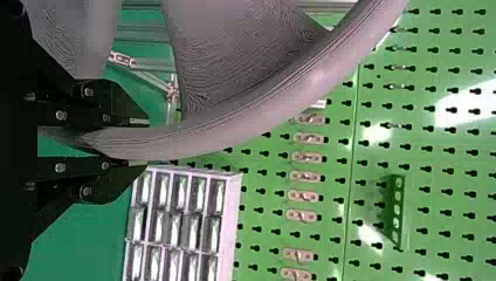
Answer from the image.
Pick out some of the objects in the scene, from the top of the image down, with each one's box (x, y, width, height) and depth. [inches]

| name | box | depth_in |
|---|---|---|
| green perforated panel | [26, 0, 470, 281] | 22.4 |
| beige metal clip | [296, 112, 29, 13] | 25.4 |
| beige metal clip | [294, 132, 31, 13] | 25.5 |
| beige metal clip | [291, 151, 32, 13] | 25.4 |
| beige metal clip | [290, 171, 31, 12] | 25.2 |
| beige metal clip | [288, 190, 31, 13] | 25.1 |
| beige metal clip | [285, 210, 33, 14] | 24.8 |
| beige metal clip | [282, 248, 33, 15] | 24.6 |

